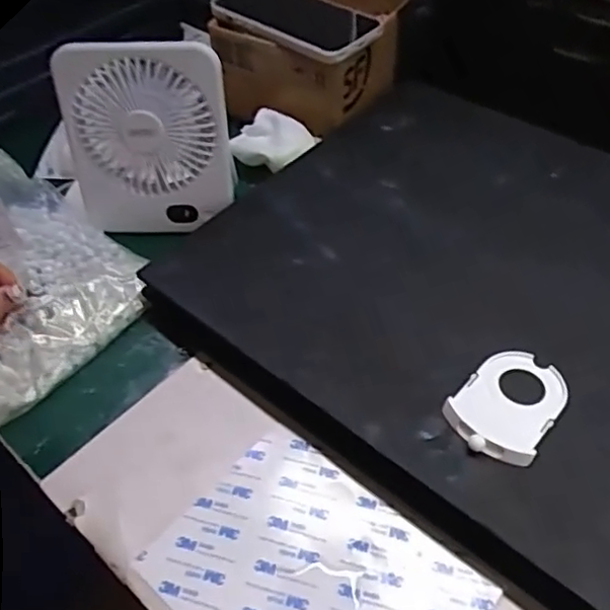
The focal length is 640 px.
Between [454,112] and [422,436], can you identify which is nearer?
[422,436]

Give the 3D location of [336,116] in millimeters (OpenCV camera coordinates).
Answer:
(32, -190, 645)

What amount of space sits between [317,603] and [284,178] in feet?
1.191

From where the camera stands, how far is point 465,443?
39.1 cm

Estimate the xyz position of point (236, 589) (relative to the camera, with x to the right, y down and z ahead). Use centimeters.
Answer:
(-4.0, 16.7, 37.8)

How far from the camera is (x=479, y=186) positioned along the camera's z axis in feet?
1.794

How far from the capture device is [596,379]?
413 mm

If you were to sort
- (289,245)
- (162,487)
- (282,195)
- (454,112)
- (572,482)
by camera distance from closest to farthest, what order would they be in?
(572,482) → (162,487) → (289,245) → (282,195) → (454,112)

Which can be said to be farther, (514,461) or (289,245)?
(289,245)

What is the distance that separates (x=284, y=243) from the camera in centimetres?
52.2

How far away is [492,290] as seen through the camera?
0.452 m

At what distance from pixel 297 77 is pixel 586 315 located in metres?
0.353

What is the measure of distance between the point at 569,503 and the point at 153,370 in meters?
0.300

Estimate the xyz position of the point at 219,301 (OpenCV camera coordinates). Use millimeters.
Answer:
(-65, -3, 487)

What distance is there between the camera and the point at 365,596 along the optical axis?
14.69 inches

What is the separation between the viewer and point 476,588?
1.218 ft

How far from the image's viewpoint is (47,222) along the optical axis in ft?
1.894

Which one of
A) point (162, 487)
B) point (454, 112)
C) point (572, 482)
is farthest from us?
point (454, 112)

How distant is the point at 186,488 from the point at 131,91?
1.090 feet

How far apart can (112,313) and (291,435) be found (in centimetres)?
17.6

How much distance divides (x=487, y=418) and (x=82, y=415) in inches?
11.08

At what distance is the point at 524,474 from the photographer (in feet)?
1.238
